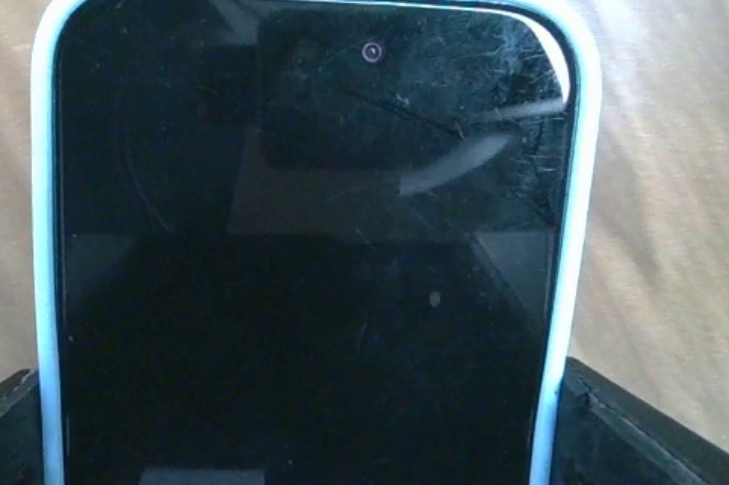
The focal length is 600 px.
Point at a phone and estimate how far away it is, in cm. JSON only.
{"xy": [315, 176], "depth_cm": 7.8}
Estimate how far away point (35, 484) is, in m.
0.066
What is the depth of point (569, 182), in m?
0.078
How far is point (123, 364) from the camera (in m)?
0.082
